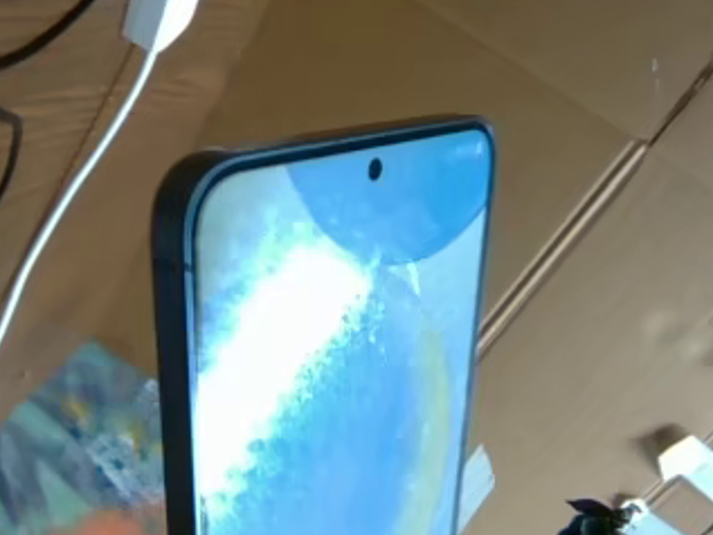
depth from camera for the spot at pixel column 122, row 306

Roughly 98.1 centimeters.

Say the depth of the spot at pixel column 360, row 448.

Roughly 14.7 centimeters.

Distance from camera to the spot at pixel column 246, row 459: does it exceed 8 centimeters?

Yes.

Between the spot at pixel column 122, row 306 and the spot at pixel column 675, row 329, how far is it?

Roughly 70.8 centimeters.

